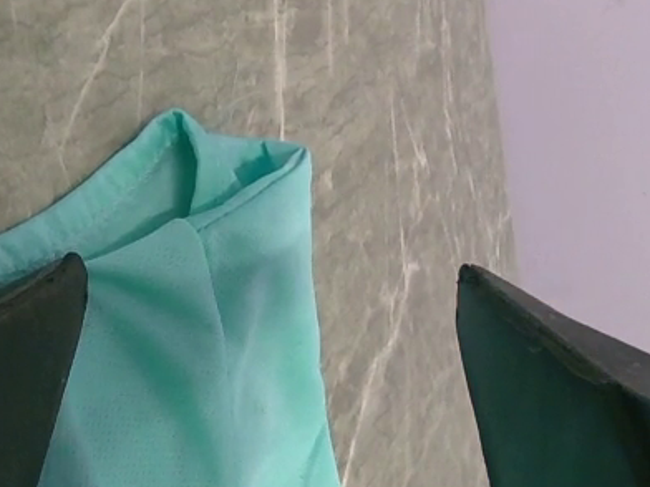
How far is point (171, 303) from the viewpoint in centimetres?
16.5

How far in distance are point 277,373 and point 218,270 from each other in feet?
0.152

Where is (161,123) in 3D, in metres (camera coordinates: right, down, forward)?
(-0.045, -0.033, 0.176)

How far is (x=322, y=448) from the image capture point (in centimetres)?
23.6

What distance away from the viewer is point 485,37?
20.69 inches

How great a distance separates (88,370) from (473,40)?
42.4cm

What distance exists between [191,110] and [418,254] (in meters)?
0.197

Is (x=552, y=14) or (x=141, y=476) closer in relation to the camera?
(x=141, y=476)

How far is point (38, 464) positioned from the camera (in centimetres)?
12.6

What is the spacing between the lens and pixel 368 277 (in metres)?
0.303

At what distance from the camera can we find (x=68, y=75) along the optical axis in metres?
0.153

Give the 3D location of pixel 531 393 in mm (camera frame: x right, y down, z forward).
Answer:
(32, 23, 104)

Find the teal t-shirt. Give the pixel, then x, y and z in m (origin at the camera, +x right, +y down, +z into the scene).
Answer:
(213,426), at (-0.030, 0.048, 0.174)

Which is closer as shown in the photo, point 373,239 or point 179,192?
point 179,192

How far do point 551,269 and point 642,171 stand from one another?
0.371 feet

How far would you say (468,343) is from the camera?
0.140 meters

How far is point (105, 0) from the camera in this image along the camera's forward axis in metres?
0.164

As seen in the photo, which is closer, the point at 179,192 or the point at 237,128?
the point at 179,192
